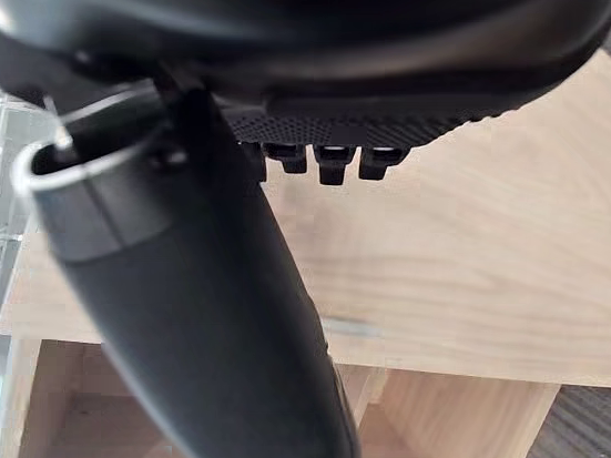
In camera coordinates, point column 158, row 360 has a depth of 65 millimeters.
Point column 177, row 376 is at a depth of 67 millimeters.
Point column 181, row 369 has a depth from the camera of 67 millimeters.
